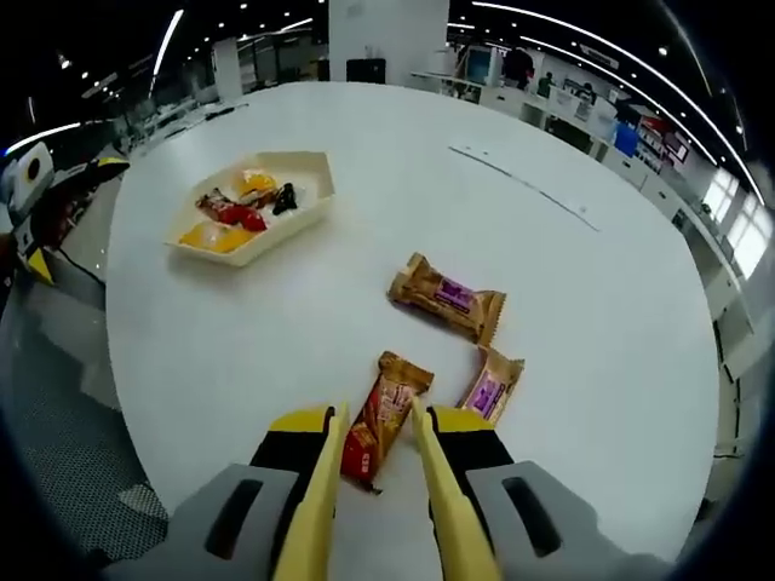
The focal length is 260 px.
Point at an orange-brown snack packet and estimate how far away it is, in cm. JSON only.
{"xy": [469, 311], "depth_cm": 17.3}
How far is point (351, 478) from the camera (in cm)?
12.2
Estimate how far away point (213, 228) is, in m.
0.210
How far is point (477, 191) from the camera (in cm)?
30.5
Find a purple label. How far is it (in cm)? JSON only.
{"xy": [453, 293], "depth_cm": 17.6}
